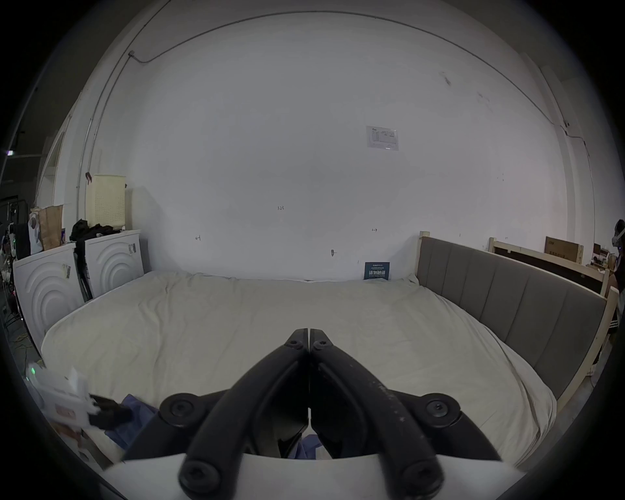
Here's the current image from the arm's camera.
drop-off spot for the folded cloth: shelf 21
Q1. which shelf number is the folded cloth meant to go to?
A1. it's meant to go to shelf 21.

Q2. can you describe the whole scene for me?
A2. a bed with a pale sheet sits against a big white wall, with a padded headboard on the right and white panels with round swirly shapes on the left. a dark gripper is in front of the camera, with its jaws pointing toward the bed. there's a paper stuck on the wall and a small dark sign-like thing at the far edge of the bed.

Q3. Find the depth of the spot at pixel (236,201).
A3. approximately 113.6 cm

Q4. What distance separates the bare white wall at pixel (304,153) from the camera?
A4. approximately 107.1 cm

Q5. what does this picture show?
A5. it's a wide fisheye view of a pale-sheeted bed by a white wall, with a black gripper in the foreground.

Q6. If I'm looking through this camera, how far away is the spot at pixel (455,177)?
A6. approximately 105.5 cm

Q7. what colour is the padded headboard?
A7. the headboard is grey.

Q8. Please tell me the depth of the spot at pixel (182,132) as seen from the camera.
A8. approximately 103.5 cm

